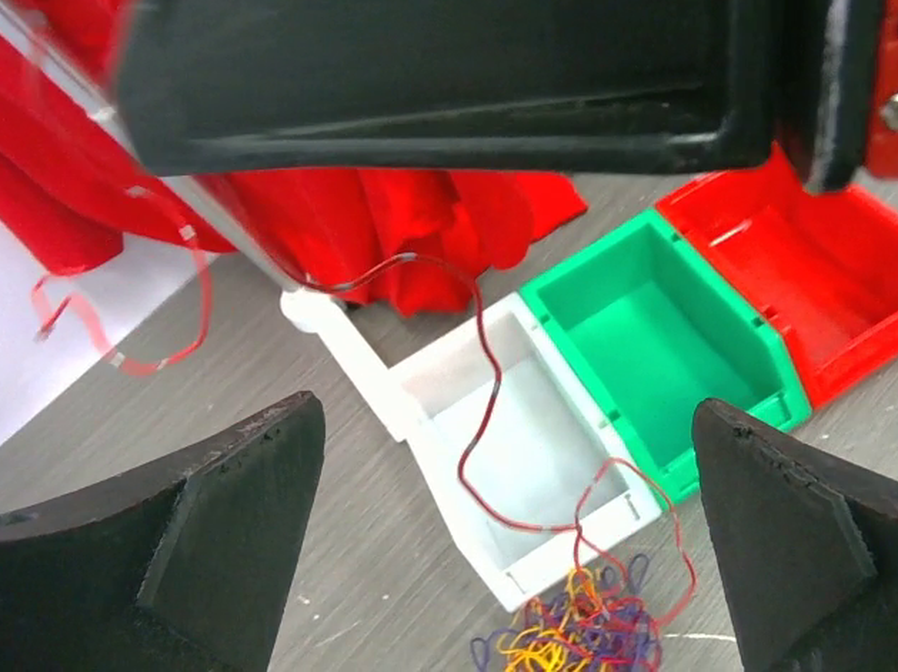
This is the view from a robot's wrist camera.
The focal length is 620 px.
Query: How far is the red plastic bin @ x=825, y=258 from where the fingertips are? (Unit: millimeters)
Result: Approx. 431 millimeters
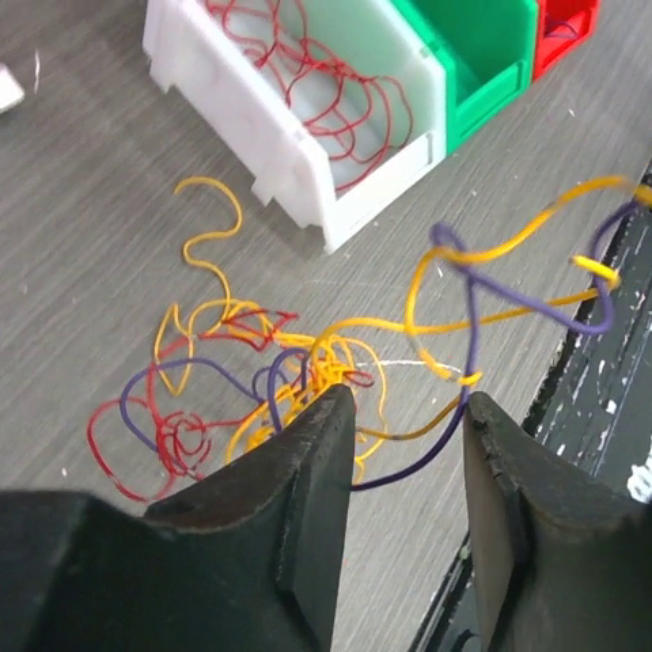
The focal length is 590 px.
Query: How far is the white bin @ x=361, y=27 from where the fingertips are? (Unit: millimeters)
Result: Approx. 307 millimeters
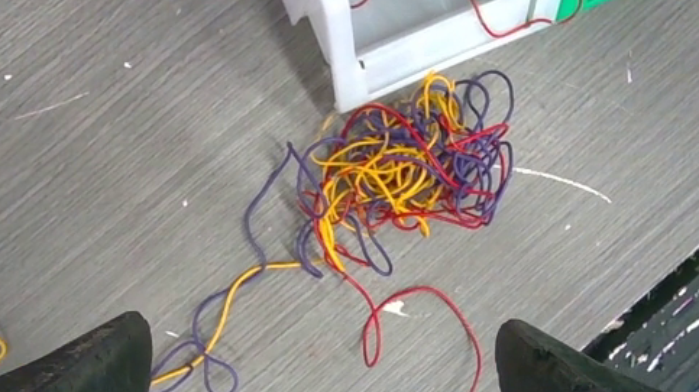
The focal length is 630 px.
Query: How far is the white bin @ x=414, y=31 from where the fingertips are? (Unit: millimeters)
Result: Approx. 189 millimeters
